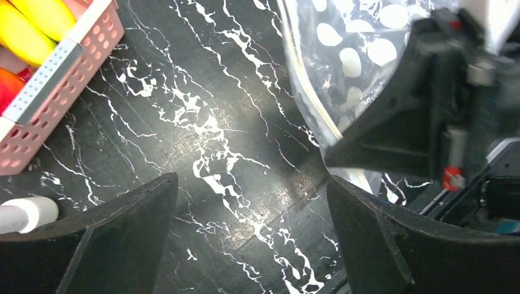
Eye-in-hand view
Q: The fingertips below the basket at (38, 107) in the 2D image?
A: Yes
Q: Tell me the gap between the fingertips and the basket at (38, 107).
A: Approx. 19.6 cm
